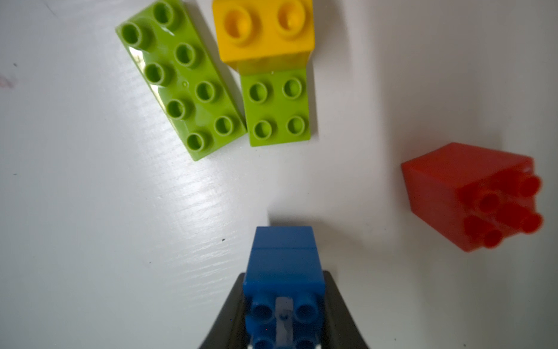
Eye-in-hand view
depth diff the spot at pixel [179, 321] - the spot at pixel [126, 217]: 24 mm
depth order the spot at pixel [133, 75] vs the spot at pixel [359, 235] - farther: the spot at pixel [359, 235]
sensor-to-spot at pixel [303, 259] distance: 85 mm
